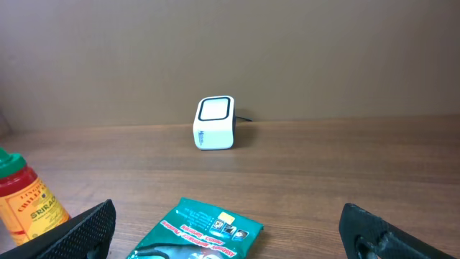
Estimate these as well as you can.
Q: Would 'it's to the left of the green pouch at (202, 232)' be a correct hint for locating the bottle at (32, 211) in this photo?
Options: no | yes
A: yes
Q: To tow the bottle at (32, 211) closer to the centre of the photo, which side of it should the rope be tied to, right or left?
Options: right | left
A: right
